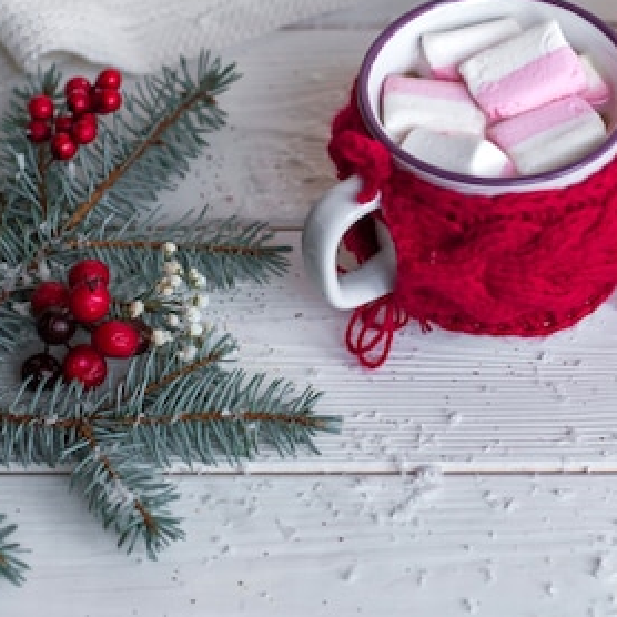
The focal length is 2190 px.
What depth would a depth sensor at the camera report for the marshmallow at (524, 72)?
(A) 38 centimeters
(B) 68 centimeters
B
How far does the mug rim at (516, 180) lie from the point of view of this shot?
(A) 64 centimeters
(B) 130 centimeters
A
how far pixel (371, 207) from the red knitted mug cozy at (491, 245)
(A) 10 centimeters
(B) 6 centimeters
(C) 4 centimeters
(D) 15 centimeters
C
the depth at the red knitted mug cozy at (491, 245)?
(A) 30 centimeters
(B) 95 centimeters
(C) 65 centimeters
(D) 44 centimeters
C
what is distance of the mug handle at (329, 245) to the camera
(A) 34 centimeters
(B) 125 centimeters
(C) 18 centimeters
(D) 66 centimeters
D
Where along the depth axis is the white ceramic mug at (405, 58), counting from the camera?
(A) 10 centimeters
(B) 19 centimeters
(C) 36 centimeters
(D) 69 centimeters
D
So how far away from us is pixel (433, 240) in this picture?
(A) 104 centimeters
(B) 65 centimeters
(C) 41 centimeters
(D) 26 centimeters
B
